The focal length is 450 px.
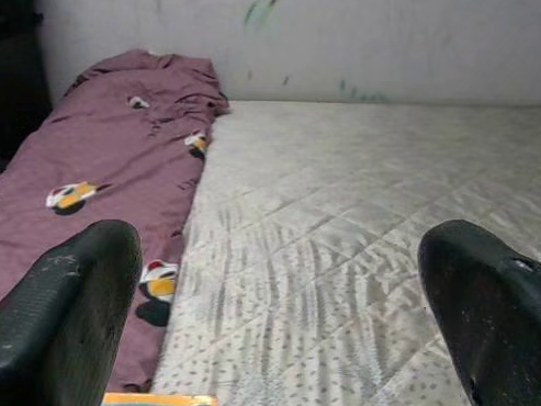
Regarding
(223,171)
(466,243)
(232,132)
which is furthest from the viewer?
(232,132)

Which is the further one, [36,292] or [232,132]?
[232,132]

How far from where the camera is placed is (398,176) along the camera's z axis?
1018 millimetres

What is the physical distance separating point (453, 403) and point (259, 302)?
10.78 inches

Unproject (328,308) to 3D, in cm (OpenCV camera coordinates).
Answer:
(8.2, 15.1, 63.3)

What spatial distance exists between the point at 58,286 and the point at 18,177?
38.82 inches

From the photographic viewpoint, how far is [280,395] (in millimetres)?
506

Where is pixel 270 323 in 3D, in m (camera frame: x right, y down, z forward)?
(-0.001, 0.164, 0.604)

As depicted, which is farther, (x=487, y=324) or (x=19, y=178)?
(x=19, y=178)

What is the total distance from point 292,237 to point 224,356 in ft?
0.936

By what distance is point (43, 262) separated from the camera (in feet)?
0.242

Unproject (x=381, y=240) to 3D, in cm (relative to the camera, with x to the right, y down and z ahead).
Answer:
(19.3, 6.7, 79.0)

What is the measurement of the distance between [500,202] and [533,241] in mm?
141

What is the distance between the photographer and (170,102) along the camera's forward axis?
1.241 metres

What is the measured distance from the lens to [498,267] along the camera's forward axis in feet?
0.245

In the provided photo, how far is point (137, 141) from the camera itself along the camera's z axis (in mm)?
1057

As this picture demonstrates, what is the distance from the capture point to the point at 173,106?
4.015 feet

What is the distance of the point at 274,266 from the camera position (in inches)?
28.15

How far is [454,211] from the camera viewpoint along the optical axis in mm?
887

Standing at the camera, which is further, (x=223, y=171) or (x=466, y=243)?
(x=223, y=171)

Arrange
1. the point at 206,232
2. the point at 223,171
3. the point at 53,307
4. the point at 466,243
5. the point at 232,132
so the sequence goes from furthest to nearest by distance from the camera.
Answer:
1. the point at 232,132
2. the point at 223,171
3. the point at 206,232
4. the point at 466,243
5. the point at 53,307

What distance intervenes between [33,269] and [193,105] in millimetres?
1217

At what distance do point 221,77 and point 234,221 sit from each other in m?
0.763
